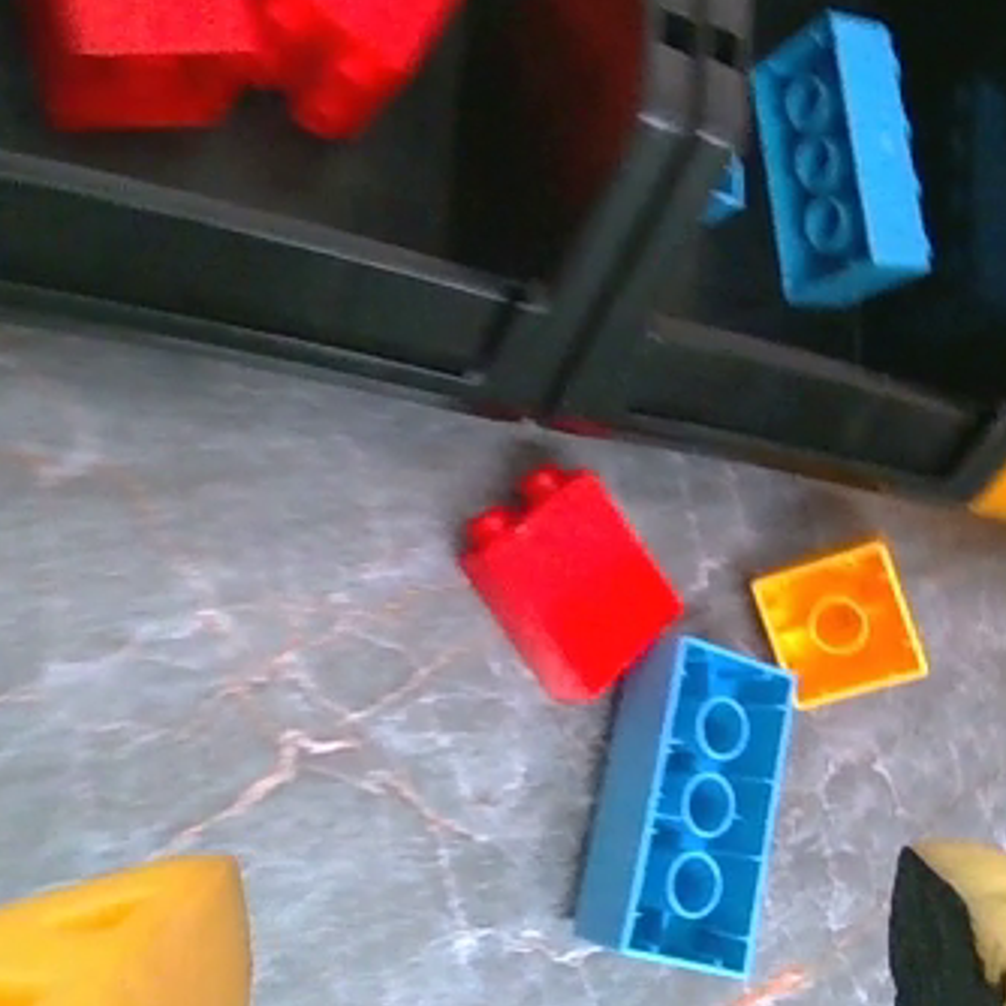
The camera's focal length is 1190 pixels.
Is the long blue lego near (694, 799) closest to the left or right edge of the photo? Right.
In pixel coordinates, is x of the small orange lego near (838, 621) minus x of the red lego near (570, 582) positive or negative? Positive.
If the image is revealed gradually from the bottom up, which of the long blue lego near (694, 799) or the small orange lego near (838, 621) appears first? The long blue lego.
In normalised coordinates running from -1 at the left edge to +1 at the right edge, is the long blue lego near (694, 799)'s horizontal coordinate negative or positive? Positive.
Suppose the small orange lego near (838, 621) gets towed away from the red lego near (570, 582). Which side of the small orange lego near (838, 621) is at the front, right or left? Right.
